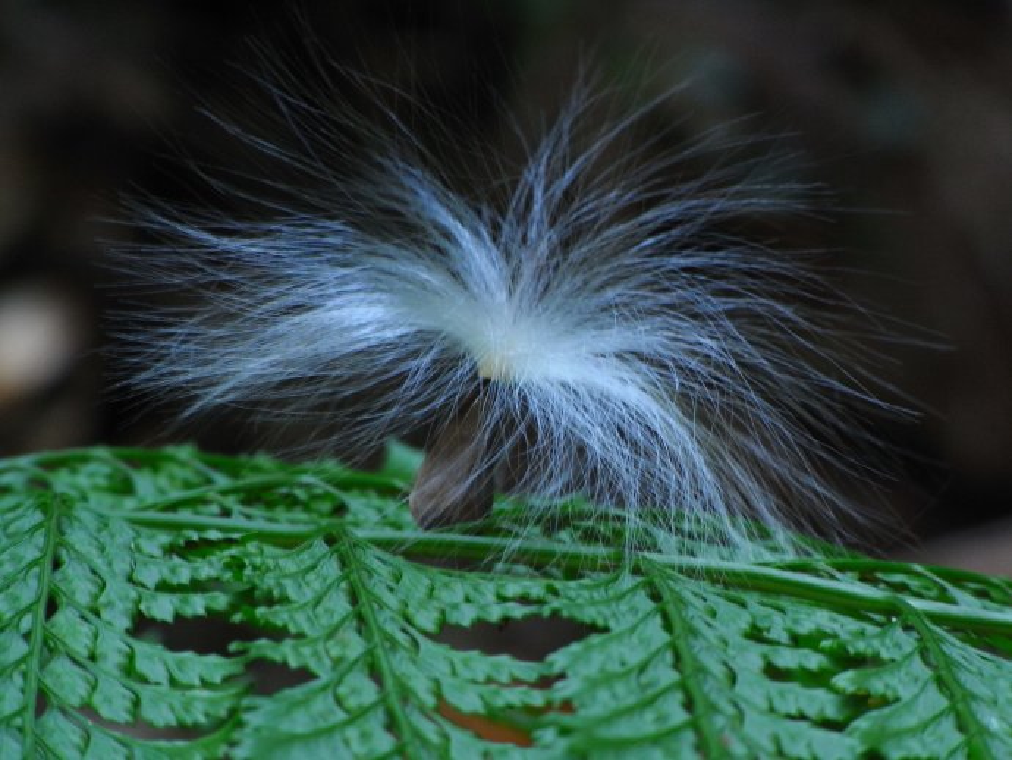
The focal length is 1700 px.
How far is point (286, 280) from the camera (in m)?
0.12
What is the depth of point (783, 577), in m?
0.11
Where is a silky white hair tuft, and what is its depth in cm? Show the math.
Position in the image: (525, 313)
Edges: (126, 254), (883, 407)
Apparent size = sqrt((883 - 126)**2 + (407 - 254)**2) = 772 px
Physical size ~ 5.4 cm
Distance = focal length * physical size / apparent size = 1700 * 5.4 / 772 = 11.9 cm
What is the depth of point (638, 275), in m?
0.12
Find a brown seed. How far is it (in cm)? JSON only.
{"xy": [455, 473], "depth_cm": 10.9}
